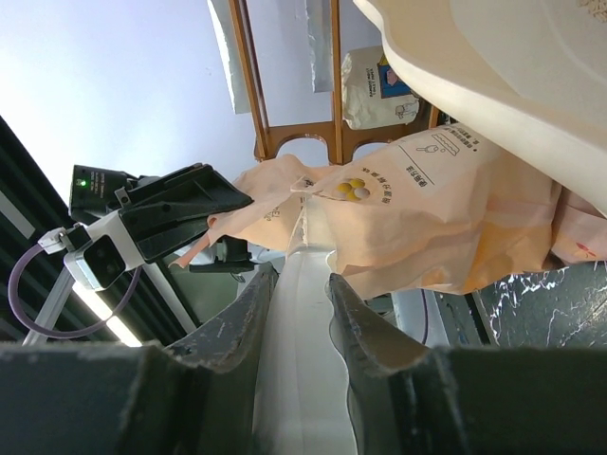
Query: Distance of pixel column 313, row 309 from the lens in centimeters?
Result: 12.1 centimetres
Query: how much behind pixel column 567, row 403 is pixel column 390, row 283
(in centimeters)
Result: 16.7 centimetres
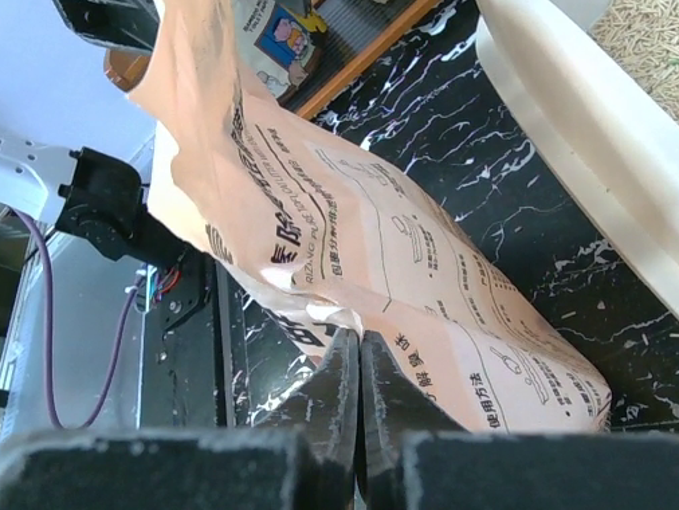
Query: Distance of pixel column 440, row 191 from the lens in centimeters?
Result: 40.4 centimetres
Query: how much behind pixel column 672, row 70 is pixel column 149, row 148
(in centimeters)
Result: 56.2 centimetres
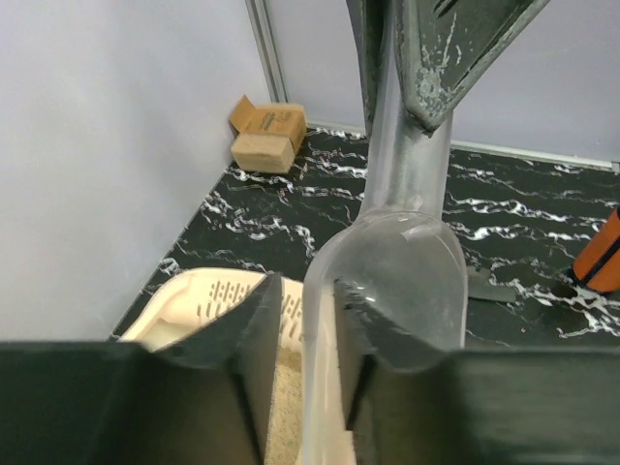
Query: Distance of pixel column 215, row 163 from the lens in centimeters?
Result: 70.0 centimetres
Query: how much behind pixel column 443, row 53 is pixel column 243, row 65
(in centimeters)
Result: 59.3 centimetres
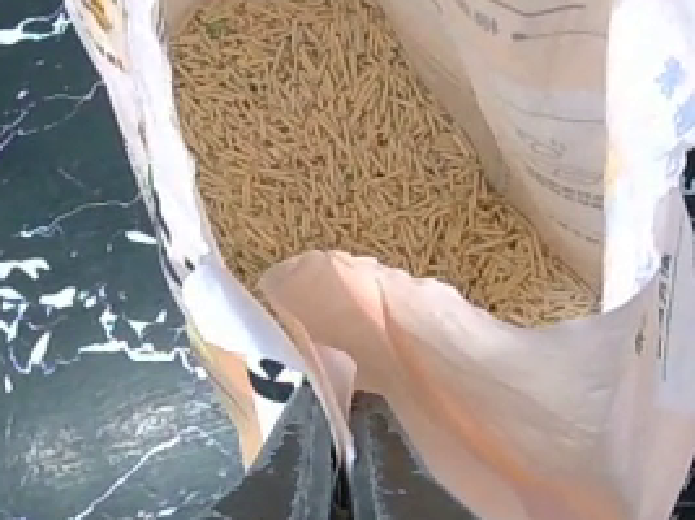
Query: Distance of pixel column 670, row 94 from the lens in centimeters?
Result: 11.9 centimetres
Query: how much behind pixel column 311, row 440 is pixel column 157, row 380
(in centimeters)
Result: 24.4 centimetres
